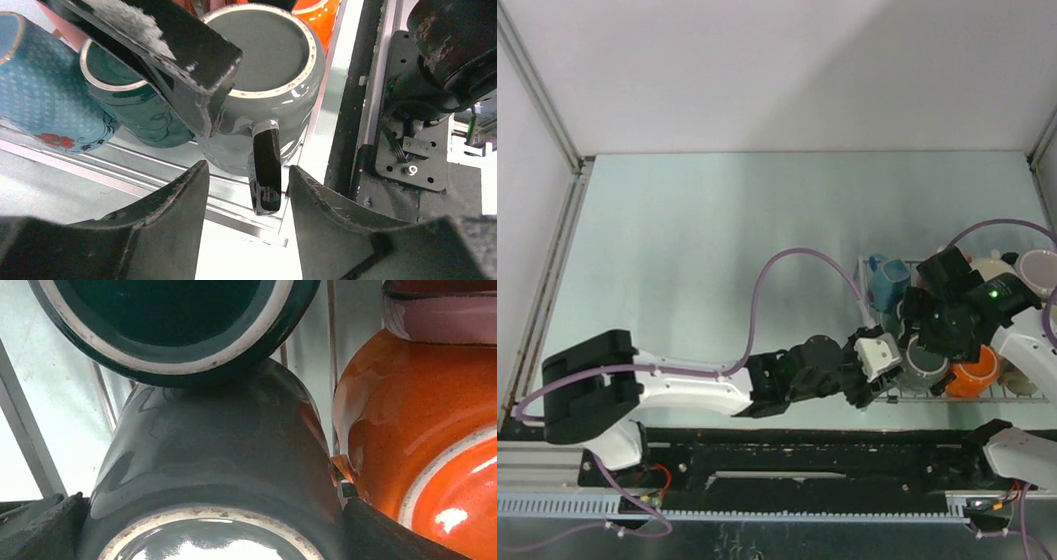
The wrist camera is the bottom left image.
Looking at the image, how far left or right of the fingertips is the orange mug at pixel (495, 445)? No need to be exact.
0.08 m to the right

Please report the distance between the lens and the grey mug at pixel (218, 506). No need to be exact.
0.10 m

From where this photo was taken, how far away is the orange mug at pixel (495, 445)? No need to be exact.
0.12 m

